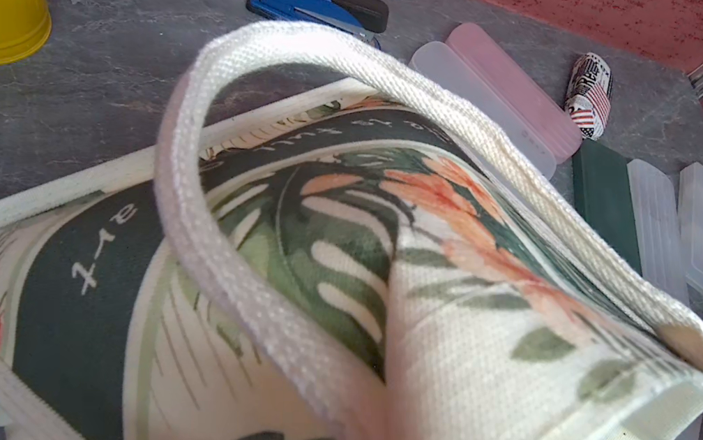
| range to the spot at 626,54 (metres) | 0.770 |
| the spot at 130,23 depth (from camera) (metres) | 0.458 |
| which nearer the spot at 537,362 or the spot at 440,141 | spot at 537,362 |
